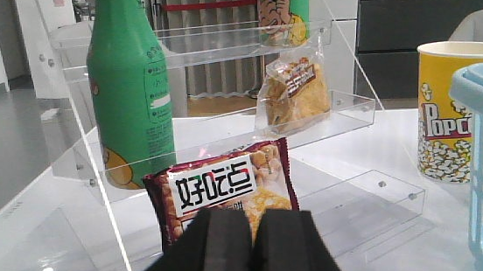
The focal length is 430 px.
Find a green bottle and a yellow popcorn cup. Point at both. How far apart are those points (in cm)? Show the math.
Green bottle: at (127, 69), depth ≈ 34.8 cm
Yellow popcorn cup: at (444, 127), depth ≈ 56.8 cm
Offset in the image plane ≈ 35.4 cm
Depth offset = 56.8 − 34.8 = 22.0 cm
Distance = √(offset in the image plane² + depth offset²) = √(35.4² + 22.0²) = 41.7 cm
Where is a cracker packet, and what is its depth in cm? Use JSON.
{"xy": [248, 179], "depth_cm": 38.6}
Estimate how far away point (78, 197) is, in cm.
60.5
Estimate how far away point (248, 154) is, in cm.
38.9
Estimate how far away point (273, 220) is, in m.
0.11
